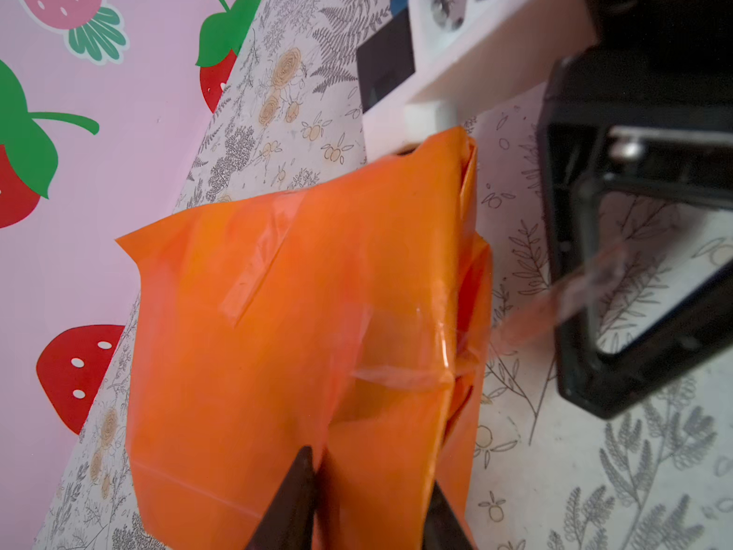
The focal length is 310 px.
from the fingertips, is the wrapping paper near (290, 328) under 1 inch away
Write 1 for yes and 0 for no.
0

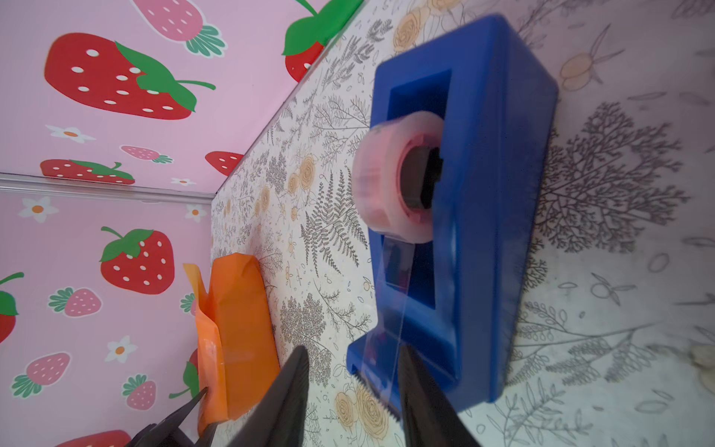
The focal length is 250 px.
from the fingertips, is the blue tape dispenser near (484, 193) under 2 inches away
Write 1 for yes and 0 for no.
0

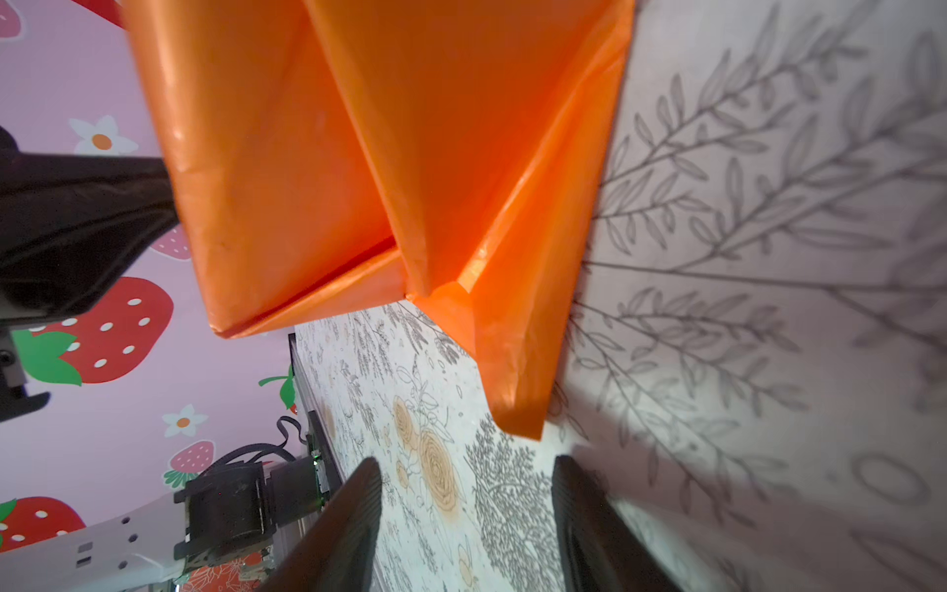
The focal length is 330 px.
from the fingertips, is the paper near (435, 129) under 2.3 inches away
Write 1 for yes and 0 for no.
0

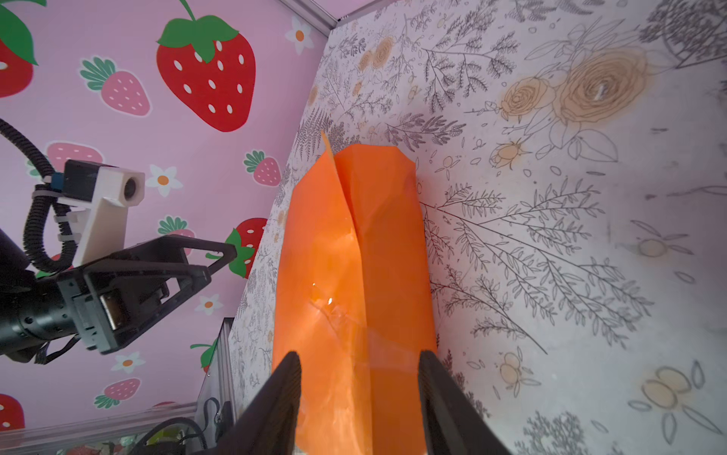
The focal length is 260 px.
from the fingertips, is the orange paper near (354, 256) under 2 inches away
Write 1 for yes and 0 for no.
0

